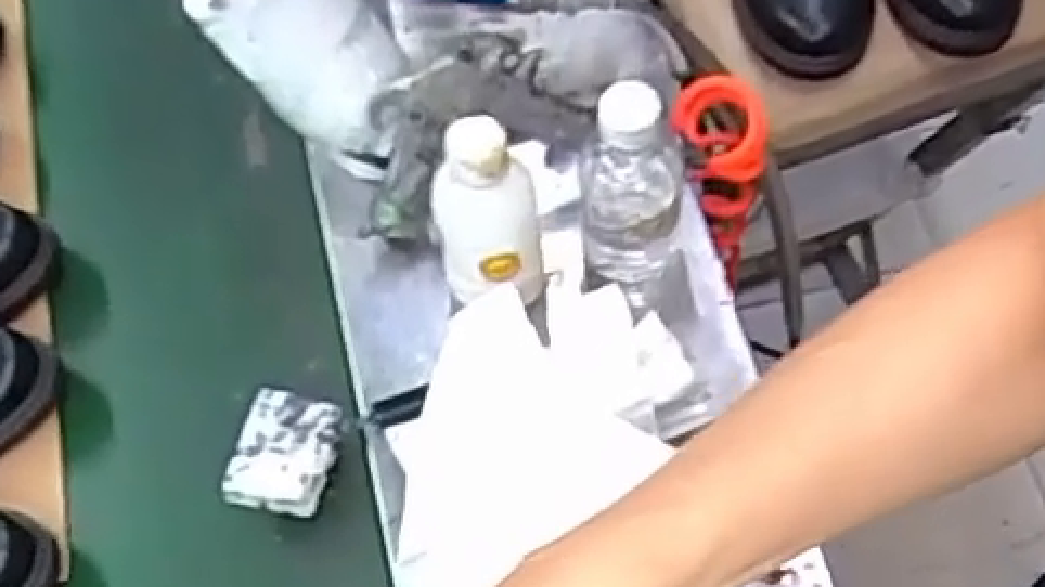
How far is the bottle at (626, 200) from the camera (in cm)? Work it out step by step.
Endpoints: (631, 78), (631, 295)
Actual size: about 12.2 cm
Apparent size = 295 - 78 = 217 px
Focal length: about 1250 px
Distance from the camera = focal length * actual size / apparent size = 1250 * 12.2 / 217 = 70.3 cm
